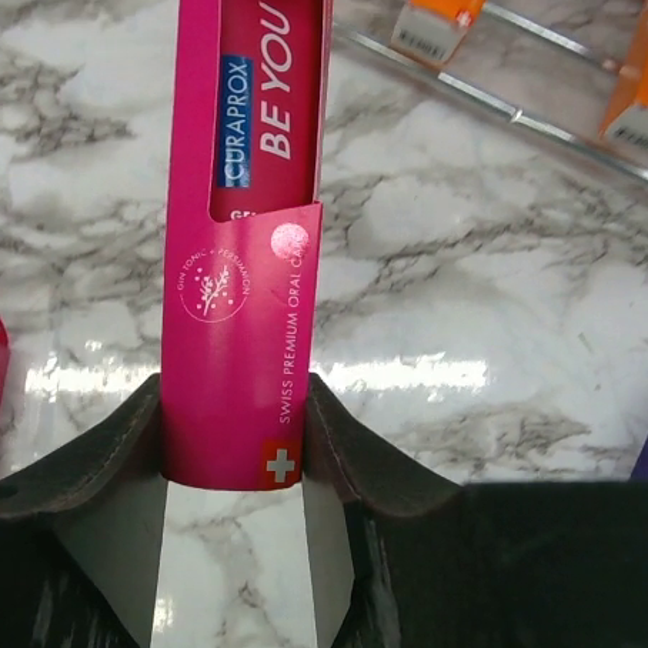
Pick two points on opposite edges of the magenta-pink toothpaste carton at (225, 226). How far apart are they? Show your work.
Actual span ≈ 3.4 cm
Edges: (165, 224), (319, 231)
Span in the image = √((319 - 165)² + (231 - 224)²) = 154 px
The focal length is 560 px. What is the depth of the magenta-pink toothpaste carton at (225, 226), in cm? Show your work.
Depth = focal length × actual span / span in the image = 560 × 3.4 / 154 = 12.4 cm
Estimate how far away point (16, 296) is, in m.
0.31
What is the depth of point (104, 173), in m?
0.33
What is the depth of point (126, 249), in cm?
31.7
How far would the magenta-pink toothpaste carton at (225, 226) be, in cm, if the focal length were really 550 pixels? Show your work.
Depth = focal length × actual span / span in the image = 550 × 3.4 / 154 = 12.1 cm
